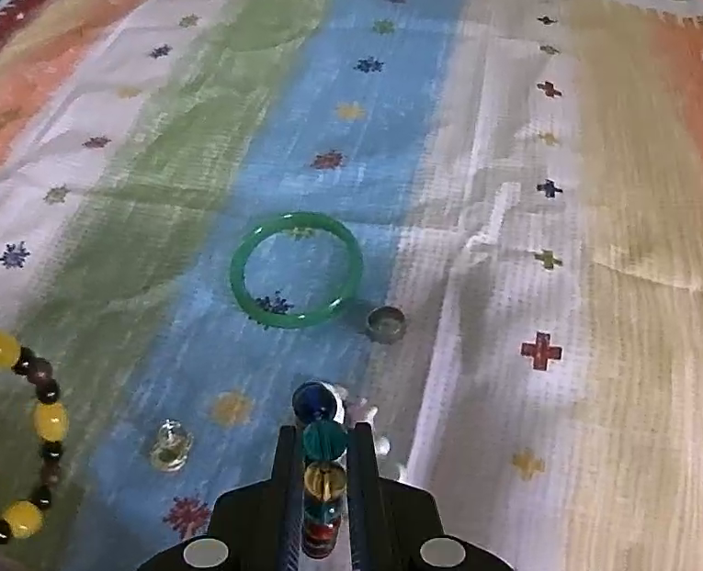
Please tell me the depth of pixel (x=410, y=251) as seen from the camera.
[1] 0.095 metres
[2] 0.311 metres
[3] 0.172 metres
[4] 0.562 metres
2
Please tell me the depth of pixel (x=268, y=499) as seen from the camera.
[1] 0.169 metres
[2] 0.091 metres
2
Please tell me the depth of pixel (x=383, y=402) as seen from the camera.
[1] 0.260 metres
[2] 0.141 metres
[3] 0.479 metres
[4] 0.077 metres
1
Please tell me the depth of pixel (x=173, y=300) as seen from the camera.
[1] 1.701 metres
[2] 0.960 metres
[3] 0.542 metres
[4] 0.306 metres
4
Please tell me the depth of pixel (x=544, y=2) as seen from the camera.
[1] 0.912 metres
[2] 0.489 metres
2
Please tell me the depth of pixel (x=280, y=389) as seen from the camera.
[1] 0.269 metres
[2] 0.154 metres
1
